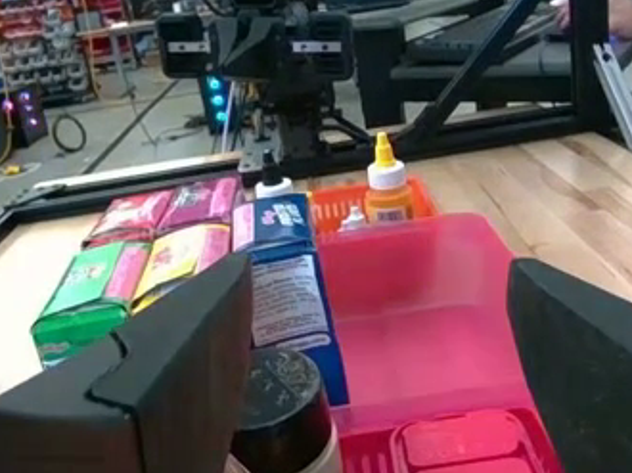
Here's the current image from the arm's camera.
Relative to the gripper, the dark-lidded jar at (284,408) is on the left.
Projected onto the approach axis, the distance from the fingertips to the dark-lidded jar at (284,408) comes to four centimetres.
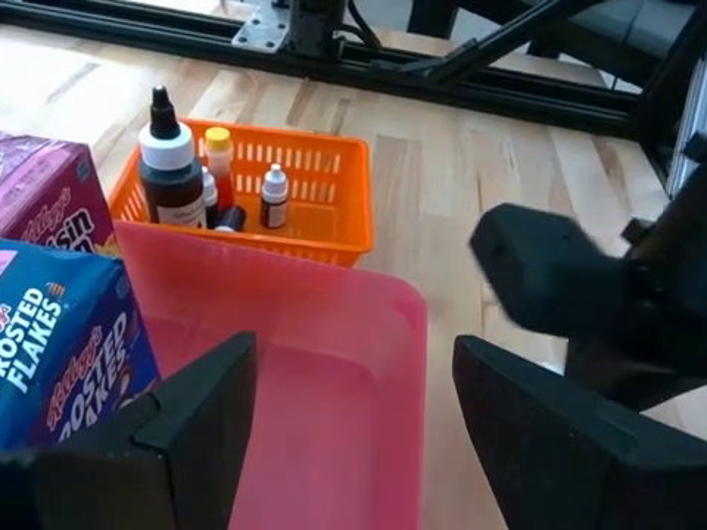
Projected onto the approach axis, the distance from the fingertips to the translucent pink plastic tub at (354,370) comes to fourteen centimetres.
